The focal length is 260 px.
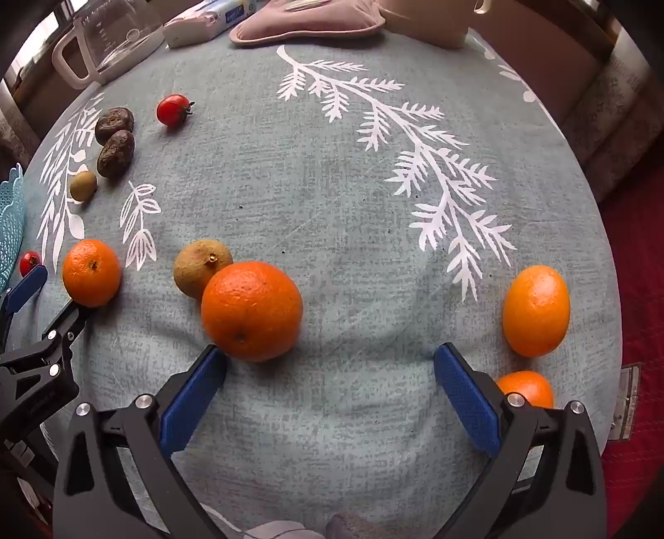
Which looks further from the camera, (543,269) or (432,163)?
(432,163)

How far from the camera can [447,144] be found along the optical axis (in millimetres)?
139

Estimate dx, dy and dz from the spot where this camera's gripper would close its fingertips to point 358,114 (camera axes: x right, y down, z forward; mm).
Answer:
(17, -141, 15)

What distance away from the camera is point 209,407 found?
9.7 centimetres

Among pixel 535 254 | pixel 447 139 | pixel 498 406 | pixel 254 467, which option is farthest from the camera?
pixel 447 139

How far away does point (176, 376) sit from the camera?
0.257ft

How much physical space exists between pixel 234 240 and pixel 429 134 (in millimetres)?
137

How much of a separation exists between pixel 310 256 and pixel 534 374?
123 mm

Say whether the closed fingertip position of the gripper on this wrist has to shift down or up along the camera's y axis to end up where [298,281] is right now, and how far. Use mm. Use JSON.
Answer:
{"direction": "up", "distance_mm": 33}

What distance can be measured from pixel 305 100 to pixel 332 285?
5.15 inches

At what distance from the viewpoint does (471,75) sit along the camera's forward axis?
16.7 centimetres

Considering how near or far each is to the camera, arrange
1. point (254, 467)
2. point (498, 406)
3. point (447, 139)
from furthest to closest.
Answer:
point (447, 139)
point (254, 467)
point (498, 406)

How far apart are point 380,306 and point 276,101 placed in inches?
6.10

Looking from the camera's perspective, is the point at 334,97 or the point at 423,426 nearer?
the point at 423,426

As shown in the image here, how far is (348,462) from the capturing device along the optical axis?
9.0 cm

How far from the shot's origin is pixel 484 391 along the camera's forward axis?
0.227 feet

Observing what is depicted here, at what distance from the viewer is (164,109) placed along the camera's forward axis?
0.435 feet

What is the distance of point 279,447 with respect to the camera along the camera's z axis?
0.301ft

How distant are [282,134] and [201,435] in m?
0.173

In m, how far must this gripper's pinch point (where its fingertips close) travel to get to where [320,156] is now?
0.104

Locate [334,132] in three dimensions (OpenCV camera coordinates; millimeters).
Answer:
(3, -87, 140)

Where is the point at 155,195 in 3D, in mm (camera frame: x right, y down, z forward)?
(-113, -51, 131)

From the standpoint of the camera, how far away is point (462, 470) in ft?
0.279

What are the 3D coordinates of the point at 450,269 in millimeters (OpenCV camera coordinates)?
(59, -2, 116)

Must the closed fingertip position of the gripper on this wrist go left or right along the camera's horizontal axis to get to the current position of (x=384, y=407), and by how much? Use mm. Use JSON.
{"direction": "right", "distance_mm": 23}

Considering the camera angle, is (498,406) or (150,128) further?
(150,128)

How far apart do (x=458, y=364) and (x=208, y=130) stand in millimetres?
201
